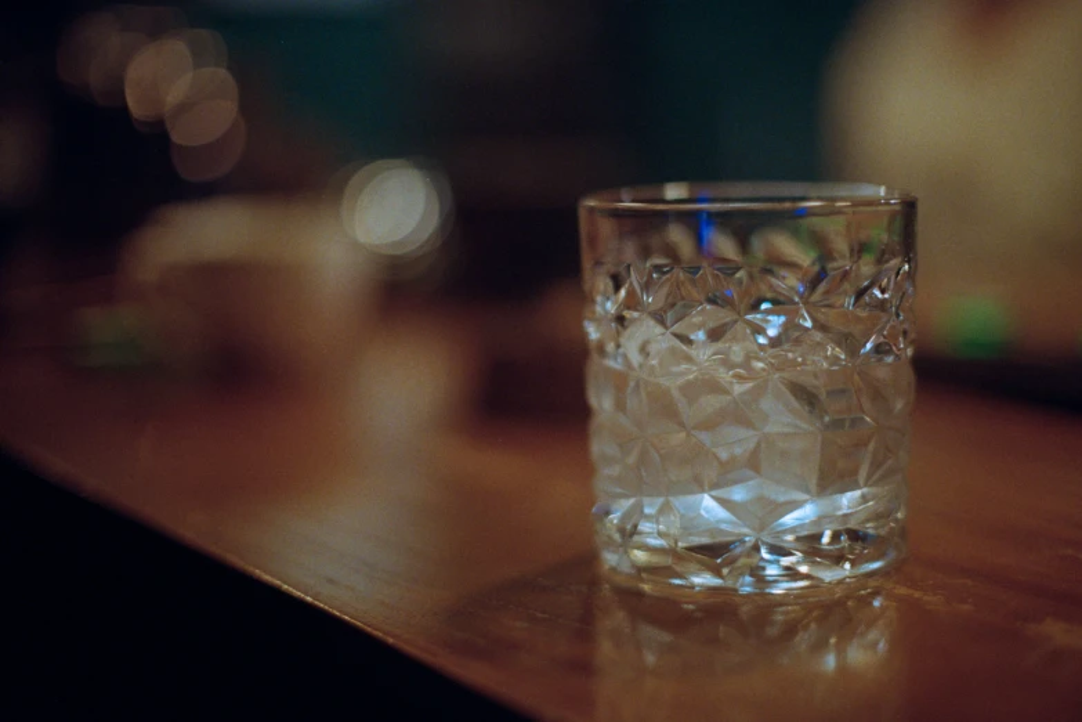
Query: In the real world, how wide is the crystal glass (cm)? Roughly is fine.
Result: 8
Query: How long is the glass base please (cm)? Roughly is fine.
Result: 7
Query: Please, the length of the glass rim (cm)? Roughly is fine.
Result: 9
